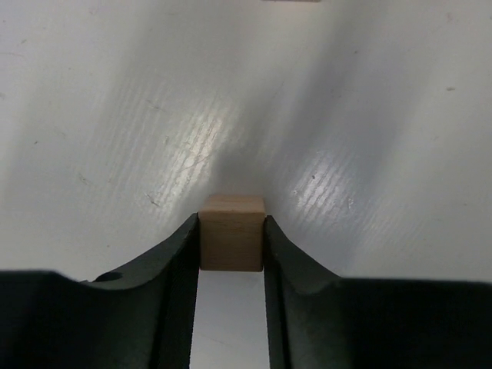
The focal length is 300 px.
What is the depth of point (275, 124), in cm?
15.3
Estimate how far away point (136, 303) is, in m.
0.062
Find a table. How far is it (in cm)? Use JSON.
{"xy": [115, 115], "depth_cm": 15.5}
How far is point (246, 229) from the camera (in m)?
0.129
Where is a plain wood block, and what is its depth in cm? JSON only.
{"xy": [231, 244], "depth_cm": 13.0}
